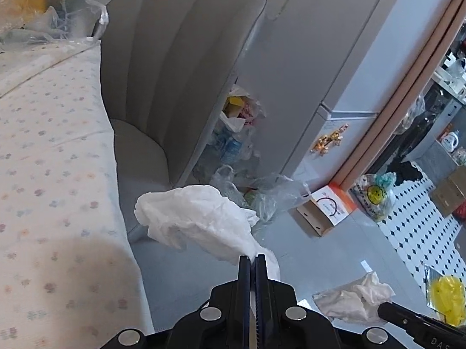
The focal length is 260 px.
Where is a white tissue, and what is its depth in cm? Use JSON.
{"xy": [196, 213], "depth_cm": 14.0}
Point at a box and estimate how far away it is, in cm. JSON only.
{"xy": [328, 206], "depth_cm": 126.3}
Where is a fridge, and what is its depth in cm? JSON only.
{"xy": [340, 35], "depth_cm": 71.0}
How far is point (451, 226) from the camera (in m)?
1.955
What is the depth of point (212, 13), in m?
0.478
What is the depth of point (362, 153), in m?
1.245
